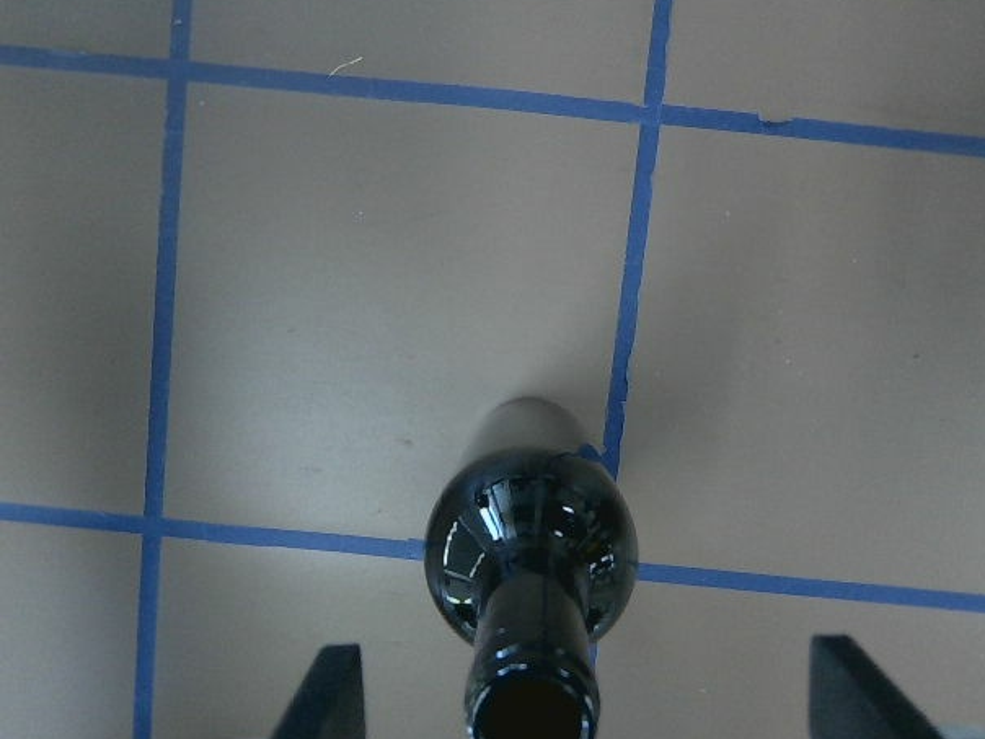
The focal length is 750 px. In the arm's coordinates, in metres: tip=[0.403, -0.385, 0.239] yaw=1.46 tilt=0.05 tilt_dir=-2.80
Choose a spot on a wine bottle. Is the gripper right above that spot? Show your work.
Wine bottle: at (522, 539)
Going straight down, the gripper lands at: (578, 624)
Error right in the picture ≈ -0.014 m
Error up in the picture ≈ 0.007 m
Picture right, in the arm's axes = (cos(yaw), sin(yaw)) = (cos(1.46), sin(1.46)) = (0.111, 0.994)
Picture up, in the arm's axes = (-sin(yaw), cos(yaw)) = (-0.994, 0.111)
Move = error right × picture right + error up × picture up = -0.014 × (0.111, 0.994) + 0.007 × (-0.994, 0.111) = (-0.009, -0.013) m
Target = tip + move = (0.403, -0.385) + (-0.009, -0.013) = (0.394, -0.398) m
Length of the move = √((-0.009)² + (-0.013)²) = 0.016 m
Lined up (within 0.02 m)? 0.016 < 0.02, so yes
